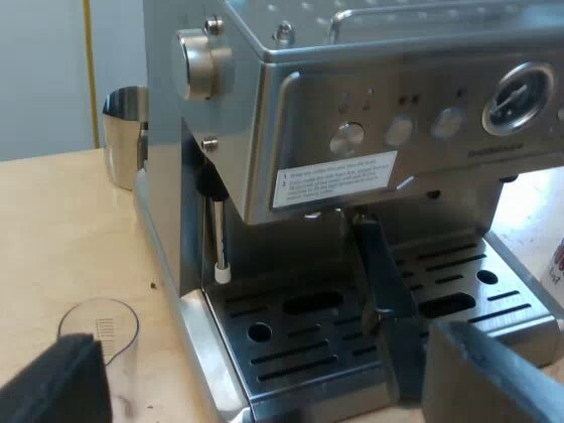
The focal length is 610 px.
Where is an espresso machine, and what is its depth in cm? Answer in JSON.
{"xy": [325, 110], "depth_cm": 28.2}
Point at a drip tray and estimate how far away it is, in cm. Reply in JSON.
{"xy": [307, 367], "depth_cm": 46.1}
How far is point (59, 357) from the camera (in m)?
0.103
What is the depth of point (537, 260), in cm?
65.7
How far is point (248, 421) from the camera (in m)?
0.426
